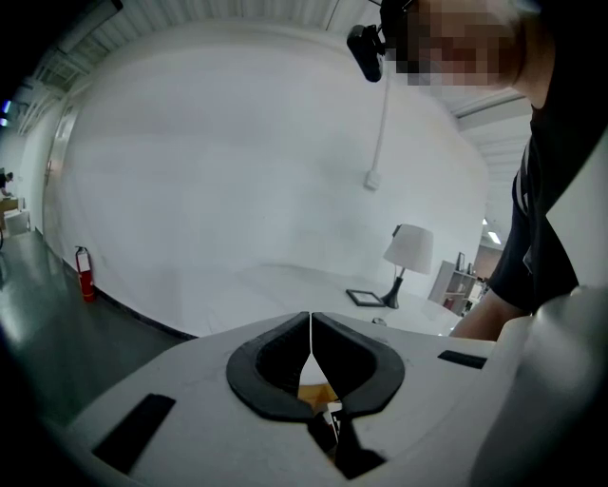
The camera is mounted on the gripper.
Q: how far away is the lamp at (408, 249) from pixel (241, 172)
Give it in centimeters.
A: 82.0
Q: How much distance separates the camera from the lamp at (408, 249)? Give it in centimeters.
A: 48.7
Q: In the actual world, pixel (425, 285) is how far from pixel (257, 276)? Give it in centimeters.
A: 134.1
Q: Camera distance of pixel (257, 276)? Give it in centimeters.
A: 54.8
Q: camera to pixel (252, 130) distance pls
Give it in centimeters.
A: 59.9
Q: Give an estimate of the distance between pixel (252, 130) and pixel (178, 232). Give it in centimeters.
A: 66.5
Q: Compared with pixel (425, 285), is pixel (318, 220) farther from the camera? (yes/no)
A: no
Q: Is it pixel (241, 172) or pixel (315, 297) that's closer to the camera?
A: pixel (315, 297)
